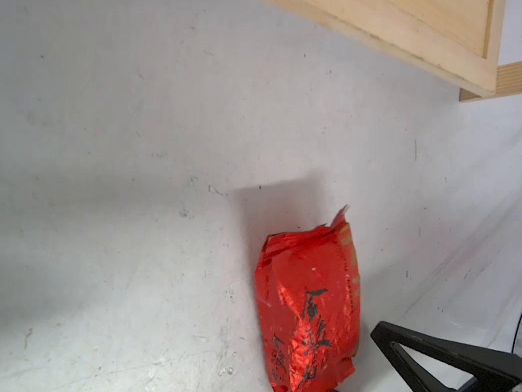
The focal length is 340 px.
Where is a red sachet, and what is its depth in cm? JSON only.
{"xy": [305, 275], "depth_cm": 15.7}
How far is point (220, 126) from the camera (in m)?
0.146
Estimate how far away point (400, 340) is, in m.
0.213
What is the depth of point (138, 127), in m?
0.126
